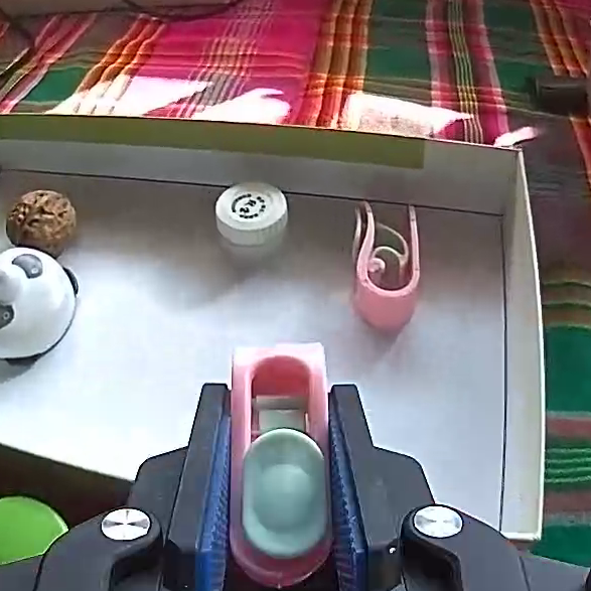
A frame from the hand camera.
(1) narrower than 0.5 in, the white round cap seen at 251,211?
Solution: No.
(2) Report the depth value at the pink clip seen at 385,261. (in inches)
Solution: In this image, the depth of the pink clip seen at 385,261 is roughly 8.6 in.
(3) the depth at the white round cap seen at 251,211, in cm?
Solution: The camera sees the white round cap seen at 251,211 at a depth of 22.9 cm.
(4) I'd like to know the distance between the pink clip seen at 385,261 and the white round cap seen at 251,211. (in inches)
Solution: The Euclidean distance from the pink clip seen at 385,261 to the white round cap seen at 251,211 measures 2.1 in.
